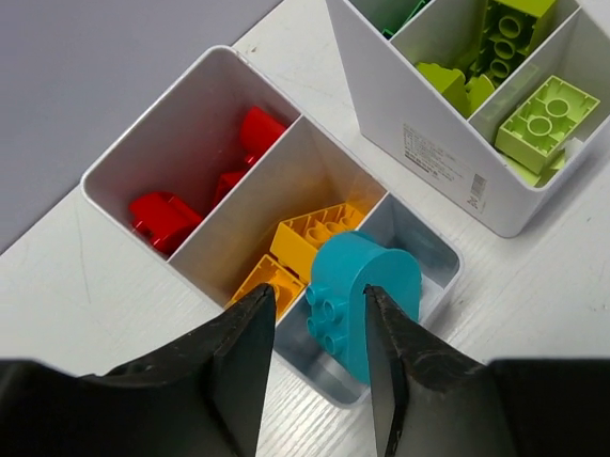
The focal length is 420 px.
In image terms, the vertical direction the red lego seen at x=165, y=219 must move to reach the small lime-green studded plastic brick seen at x=532, y=136 is up.
To place the red lego seen at x=165, y=219 at the small lime-green studded plastic brick seen at x=532, y=136, the robot would have to move it horizontally to the right in the image.
